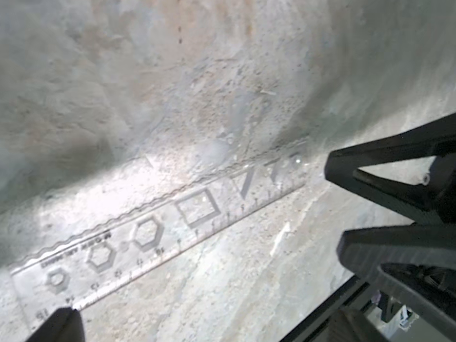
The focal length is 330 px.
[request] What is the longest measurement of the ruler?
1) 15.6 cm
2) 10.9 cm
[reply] 1
